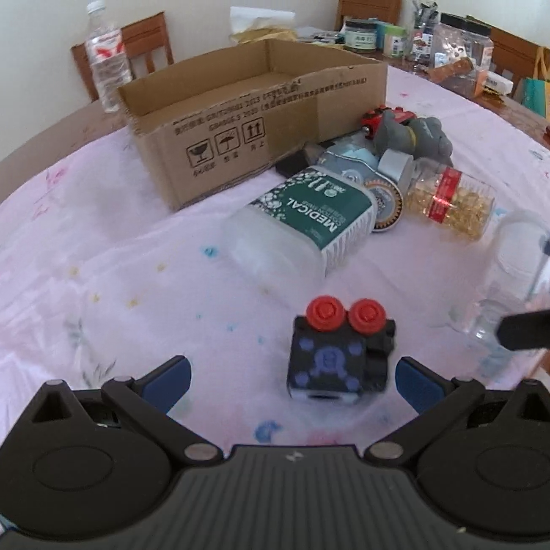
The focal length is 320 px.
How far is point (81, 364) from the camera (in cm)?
16.6
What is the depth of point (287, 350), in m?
0.175
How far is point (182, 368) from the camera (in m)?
0.130
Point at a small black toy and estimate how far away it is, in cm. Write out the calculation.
Position in the image: (340, 350)
Edge pixels: (291, 345), (389, 353)
Size in pixels = sqrt((389 - 291)^2 + (353 - 345)^2) = 98 px
Physical size ≈ 4.8 cm
Distance from the camera = focal length * physical size / size in pixels = 320 * 4.8 / 98 = 15.7 cm
